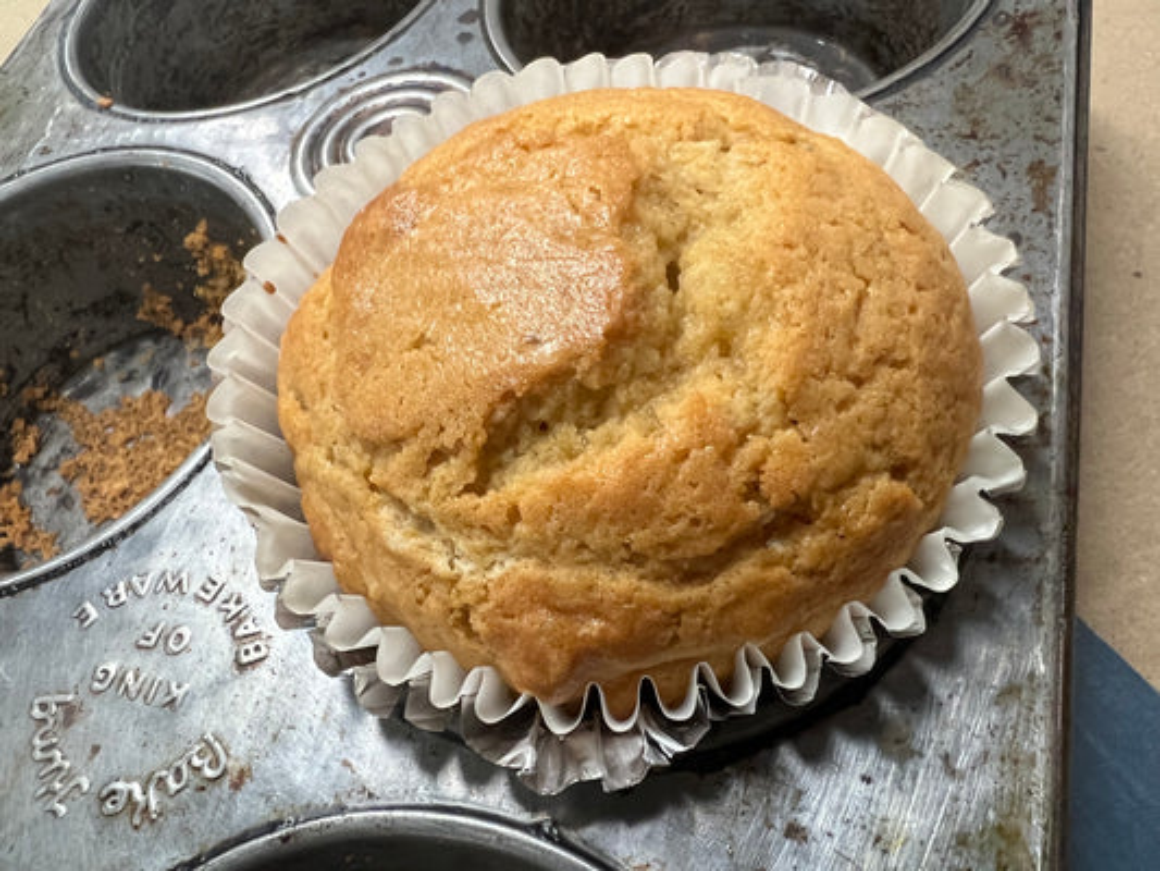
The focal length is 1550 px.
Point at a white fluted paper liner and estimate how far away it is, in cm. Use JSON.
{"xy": [484, 693], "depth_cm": 14.5}
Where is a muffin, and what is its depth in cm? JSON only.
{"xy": [625, 390], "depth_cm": 14.1}
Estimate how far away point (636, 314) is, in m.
0.14
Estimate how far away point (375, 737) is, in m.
0.15
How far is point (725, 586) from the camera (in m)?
0.14
